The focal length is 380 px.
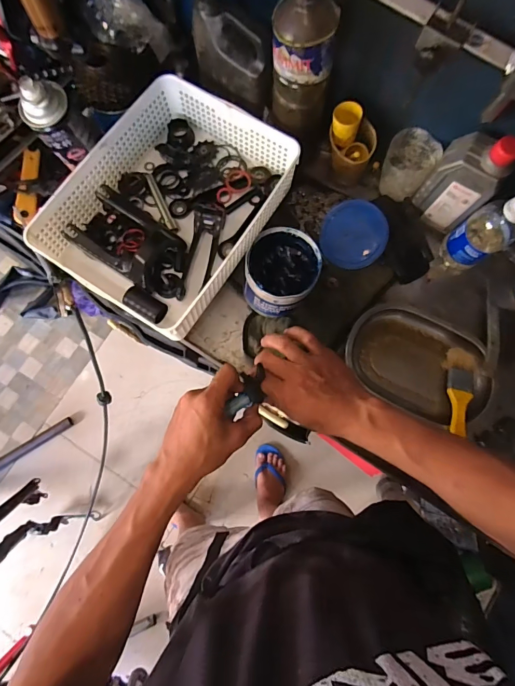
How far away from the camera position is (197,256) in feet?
1.878

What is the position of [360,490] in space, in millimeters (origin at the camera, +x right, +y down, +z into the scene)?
(356, 509, 1321)

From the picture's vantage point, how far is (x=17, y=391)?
4.581ft

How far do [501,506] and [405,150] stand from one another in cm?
50.1

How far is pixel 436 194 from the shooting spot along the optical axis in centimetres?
54.0

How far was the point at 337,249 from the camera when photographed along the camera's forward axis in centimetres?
59.6

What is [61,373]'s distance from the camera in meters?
1.435

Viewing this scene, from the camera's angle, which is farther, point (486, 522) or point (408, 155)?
point (408, 155)

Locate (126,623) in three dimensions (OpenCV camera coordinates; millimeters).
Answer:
(-125, 269, 365)

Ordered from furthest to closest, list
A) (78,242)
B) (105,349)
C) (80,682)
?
(105,349) > (78,242) > (80,682)

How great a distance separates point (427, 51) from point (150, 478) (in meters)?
0.523

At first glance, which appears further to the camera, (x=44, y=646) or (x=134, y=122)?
(x=134, y=122)

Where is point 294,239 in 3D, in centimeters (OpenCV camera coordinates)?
(5.3, -14.8, 55.0)

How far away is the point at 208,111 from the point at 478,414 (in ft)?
1.981

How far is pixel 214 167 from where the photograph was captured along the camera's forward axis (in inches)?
23.79

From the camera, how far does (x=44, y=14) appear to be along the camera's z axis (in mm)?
344

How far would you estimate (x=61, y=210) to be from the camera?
52.8cm

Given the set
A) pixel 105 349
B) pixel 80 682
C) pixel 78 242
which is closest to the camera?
pixel 80 682

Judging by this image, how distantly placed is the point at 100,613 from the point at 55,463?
1187mm

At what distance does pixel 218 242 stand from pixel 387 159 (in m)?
0.289

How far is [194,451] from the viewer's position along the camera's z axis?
0.399 meters

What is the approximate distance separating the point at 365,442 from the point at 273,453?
971 millimetres

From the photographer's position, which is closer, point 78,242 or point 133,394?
point 78,242
